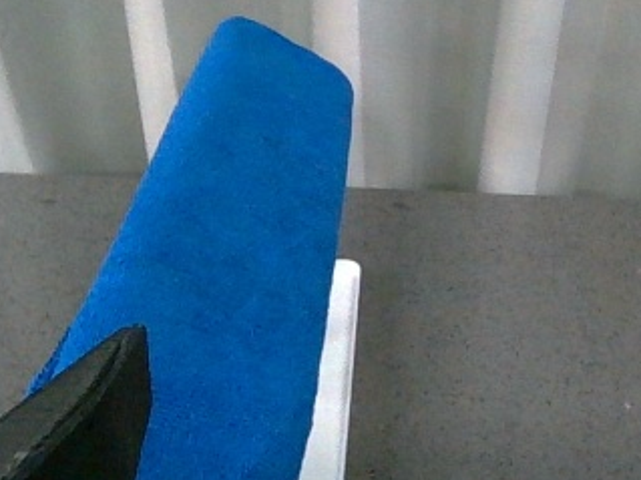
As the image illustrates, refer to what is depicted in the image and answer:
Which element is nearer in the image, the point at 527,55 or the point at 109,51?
the point at 527,55

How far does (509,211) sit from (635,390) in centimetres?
20.9

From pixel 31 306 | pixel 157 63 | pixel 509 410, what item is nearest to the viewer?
pixel 509 410

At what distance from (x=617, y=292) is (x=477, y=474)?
0.201 meters

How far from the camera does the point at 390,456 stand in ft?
1.467

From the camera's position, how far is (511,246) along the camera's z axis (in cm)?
61.3

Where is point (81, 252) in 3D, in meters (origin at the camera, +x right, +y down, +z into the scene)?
(-0.174, 0.008, 0.609)

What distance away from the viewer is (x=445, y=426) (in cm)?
46.3

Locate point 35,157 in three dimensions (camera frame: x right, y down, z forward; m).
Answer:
(-0.241, -0.071, 0.703)

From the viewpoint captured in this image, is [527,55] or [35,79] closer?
[527,55]

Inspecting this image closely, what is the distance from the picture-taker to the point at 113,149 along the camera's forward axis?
73.8 cm

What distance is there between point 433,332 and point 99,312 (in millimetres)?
303

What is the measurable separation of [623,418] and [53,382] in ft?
1.435

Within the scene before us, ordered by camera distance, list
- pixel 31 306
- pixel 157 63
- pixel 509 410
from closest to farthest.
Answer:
1. pixel 509 410
2. pixel 31 306
3. pixel 157 63

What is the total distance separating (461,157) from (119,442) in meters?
0.627

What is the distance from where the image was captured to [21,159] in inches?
27.52

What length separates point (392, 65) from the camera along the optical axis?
0.622 m

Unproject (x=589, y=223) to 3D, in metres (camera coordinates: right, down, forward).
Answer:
(0.219, -0.013, 0.636)

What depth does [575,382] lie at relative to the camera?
1.609ft

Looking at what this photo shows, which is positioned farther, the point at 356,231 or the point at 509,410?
the point at 356,231

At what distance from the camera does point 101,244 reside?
0.615 meters

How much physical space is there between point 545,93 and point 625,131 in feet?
0.349

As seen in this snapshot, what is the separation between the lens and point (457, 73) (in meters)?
0.655
